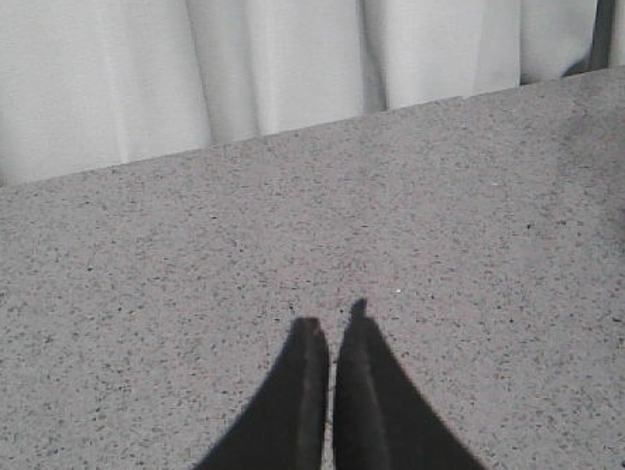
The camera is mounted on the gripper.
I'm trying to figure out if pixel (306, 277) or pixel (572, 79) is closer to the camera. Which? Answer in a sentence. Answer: Out of pixel (306, 277) and pixel (572, 79), closest to the camera is pixel (306, 277).
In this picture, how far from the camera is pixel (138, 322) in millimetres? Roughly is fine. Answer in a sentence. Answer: The camera sees pixel (138, 322) at a depth of 405 millimeters.
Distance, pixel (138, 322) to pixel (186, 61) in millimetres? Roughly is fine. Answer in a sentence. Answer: Pixel (186, 61) lies at a distance from pixel (138, 322) of about 197 millimeters.
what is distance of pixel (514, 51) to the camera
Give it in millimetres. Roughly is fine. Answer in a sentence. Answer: The camera depth at pixel (514, 51) is 599 millimeters.
